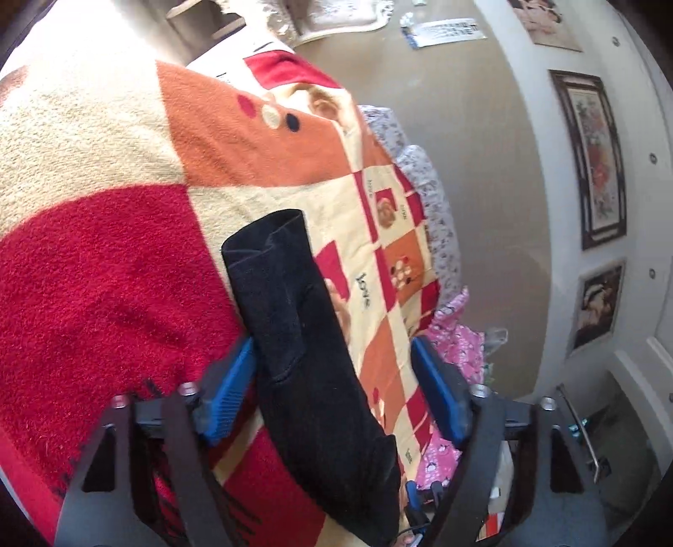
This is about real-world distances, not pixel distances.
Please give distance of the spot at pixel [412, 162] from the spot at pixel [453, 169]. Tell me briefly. Straight line: 16.9 in.
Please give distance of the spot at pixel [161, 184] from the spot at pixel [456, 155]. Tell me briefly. Straight line: 60.7 in.
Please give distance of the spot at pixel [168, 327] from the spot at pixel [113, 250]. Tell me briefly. Straight line: 1.6 in.
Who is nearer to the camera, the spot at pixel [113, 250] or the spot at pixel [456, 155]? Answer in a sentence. Pretty sure it's the spot at pixel [113, 250].
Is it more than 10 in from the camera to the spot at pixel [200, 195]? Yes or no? No
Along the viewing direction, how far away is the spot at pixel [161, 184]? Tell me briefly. Looks like 4.1 in.
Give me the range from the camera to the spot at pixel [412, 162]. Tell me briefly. Somewhere near 41.4 in.
